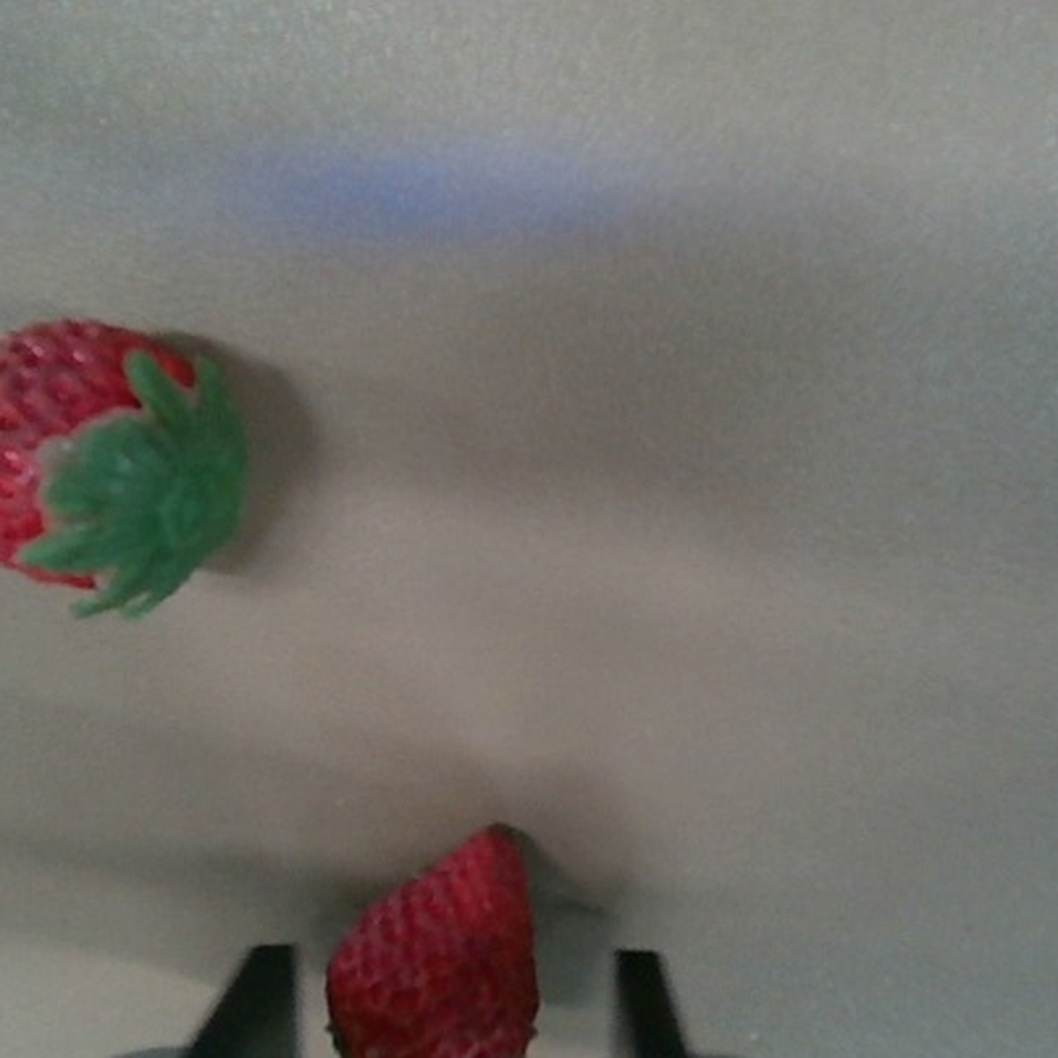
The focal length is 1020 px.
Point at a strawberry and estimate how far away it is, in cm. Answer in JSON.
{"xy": [434, 980], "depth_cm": 13.6}
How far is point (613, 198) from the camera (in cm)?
11.3
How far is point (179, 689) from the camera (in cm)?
14.4
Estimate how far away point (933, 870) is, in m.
0.152
